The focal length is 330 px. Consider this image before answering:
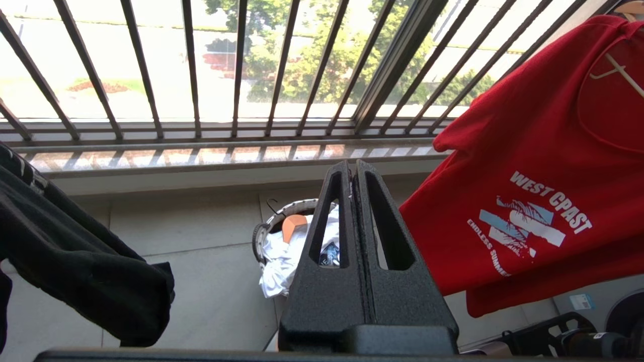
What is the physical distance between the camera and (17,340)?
1060 millimetres

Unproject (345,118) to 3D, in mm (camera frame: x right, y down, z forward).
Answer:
(106, -278, 1382)

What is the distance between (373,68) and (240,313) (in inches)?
40.97

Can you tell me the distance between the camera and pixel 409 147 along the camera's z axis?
4.926ft

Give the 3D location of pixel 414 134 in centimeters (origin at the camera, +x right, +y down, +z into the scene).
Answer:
(43.5, -23.1, 151.3)

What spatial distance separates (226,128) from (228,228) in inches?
16.71

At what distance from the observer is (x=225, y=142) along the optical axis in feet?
4.061

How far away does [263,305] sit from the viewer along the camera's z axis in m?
1.272

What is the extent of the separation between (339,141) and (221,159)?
19.01 inches

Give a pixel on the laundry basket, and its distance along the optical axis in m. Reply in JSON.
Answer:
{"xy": [282, 216], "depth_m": 1.164}

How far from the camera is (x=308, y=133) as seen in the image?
1323 millimetres

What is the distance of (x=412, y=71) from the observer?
119.6 cm

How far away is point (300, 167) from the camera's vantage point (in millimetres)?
1359

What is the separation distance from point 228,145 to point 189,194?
32.9 centimetres

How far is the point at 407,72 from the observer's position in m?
1.189
